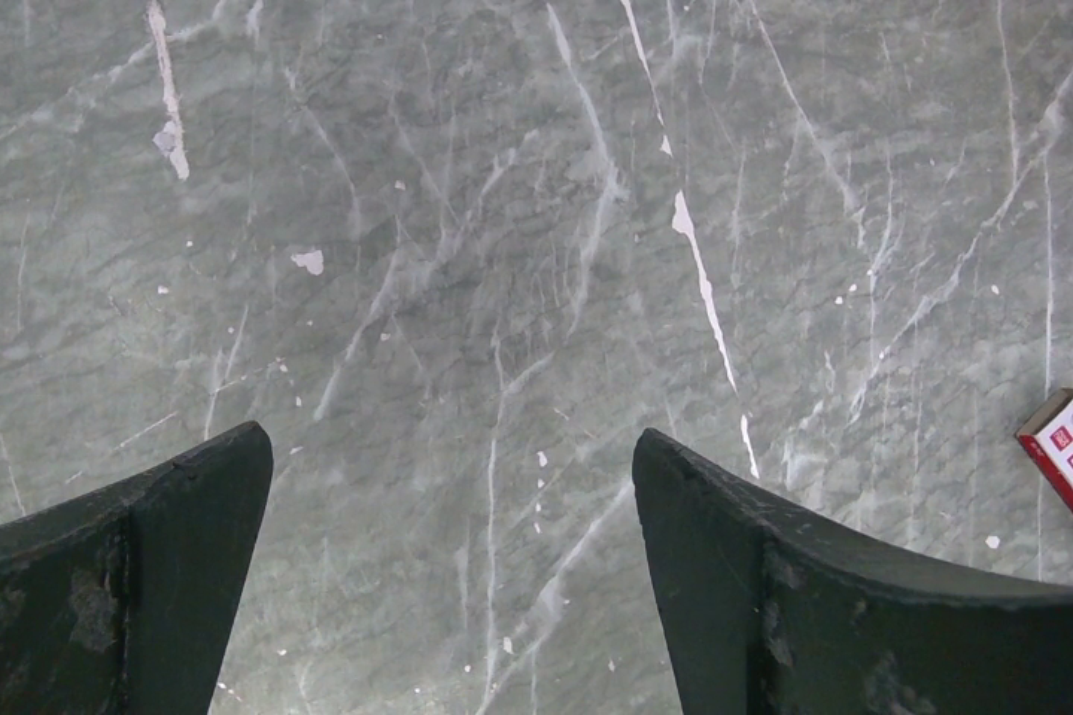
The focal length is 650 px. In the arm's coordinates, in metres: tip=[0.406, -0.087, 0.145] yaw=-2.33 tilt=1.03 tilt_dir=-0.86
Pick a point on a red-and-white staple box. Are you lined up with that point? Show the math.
Red-and-white staple box: at (1070, 455)
Spot straight below the gripper: (414, 443)
Error right in the image ≈ 0.327 m
Error up in the image ≈ -0.004 m
Image right, in the arm's axes = (cos(yaw), sin(yaw)) = (cos(-2.33), sin(-2.33)) = (-0.688, -0.725)
Image up, in the arm's axes = (-sin(yaw), cos(yaw)) = (0.725, -0.688)
Move = error right × image right + error up × image up = 0.327 × (-0.688, -0.725) + (-0.004) × (0.725, -0.688) = (-0.228, -0.234) m
Goal = tip + move = (0.406, -0.087) + (-0.228, -0.234) = (0.178, -0.321) m
Distance to move = √((-0.228)² + (-0.234)²) = 0.327 m
Lined up (within 0.02 m)? 0.327 ≥ 0.02, so no
